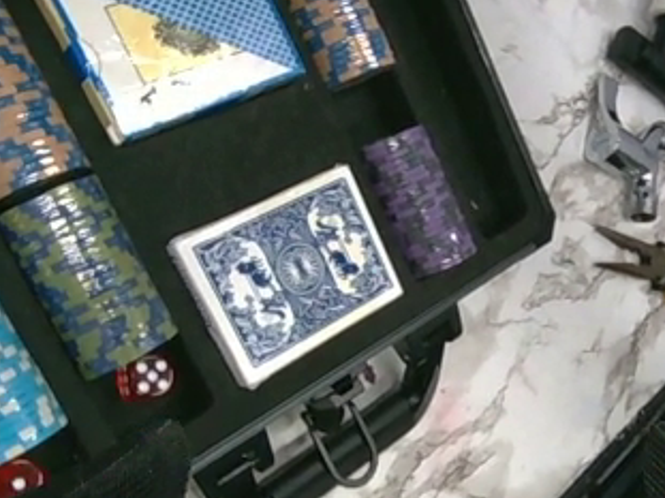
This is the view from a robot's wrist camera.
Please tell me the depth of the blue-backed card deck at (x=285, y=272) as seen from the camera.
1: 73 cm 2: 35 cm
2

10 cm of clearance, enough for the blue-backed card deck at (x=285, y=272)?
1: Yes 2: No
1

